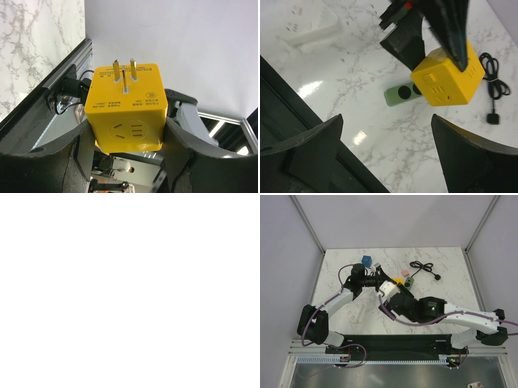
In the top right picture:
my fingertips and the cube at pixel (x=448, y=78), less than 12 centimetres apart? yes
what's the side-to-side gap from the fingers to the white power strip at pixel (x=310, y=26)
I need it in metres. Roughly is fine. left: 0.18 metres
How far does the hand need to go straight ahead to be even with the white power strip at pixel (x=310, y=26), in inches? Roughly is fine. 11 inches
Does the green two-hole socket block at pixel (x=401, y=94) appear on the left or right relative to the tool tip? right
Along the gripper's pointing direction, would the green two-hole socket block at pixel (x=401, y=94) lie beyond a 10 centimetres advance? yes
